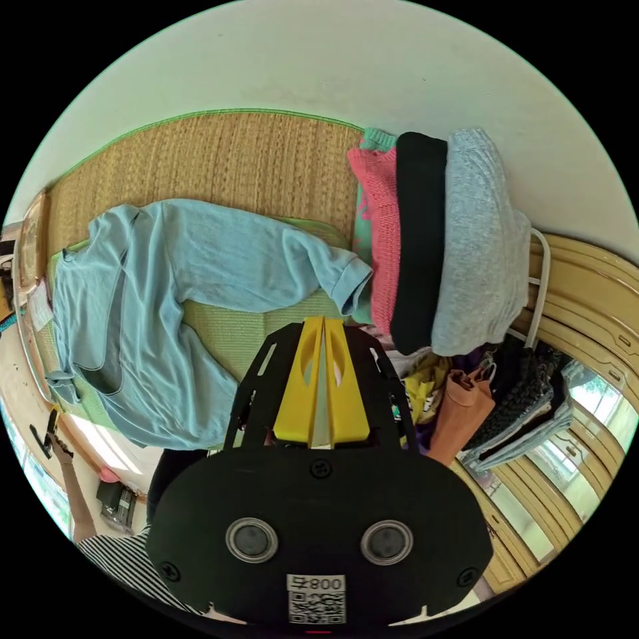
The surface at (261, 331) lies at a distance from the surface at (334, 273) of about 20.7 centimeters.
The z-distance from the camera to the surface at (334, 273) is 32.2 centimeters.
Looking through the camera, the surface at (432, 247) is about 20.5 centimeters away.
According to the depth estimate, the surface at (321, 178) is 31.8 centimeters from the camera.
